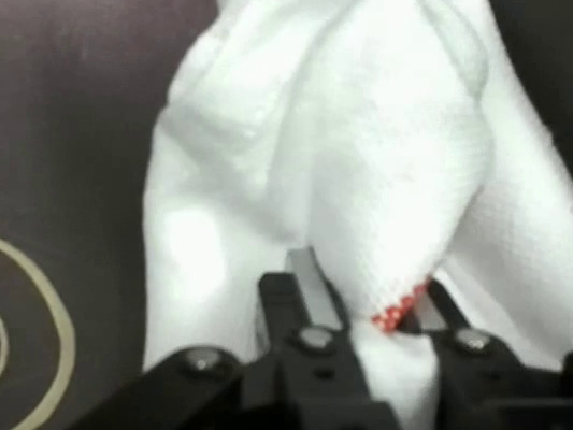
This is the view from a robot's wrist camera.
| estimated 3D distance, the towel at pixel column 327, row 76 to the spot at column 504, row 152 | 3.8cm |
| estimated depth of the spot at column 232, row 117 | 15.5cm |
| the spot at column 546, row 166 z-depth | 15.8cm |
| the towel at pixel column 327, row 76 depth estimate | 14.7cm |
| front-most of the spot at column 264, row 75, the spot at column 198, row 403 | The spot at column 198, row 403 |
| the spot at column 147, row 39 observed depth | 17.2cm |
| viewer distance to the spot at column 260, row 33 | 15.1cm |
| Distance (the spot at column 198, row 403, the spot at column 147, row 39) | 9.2cm |
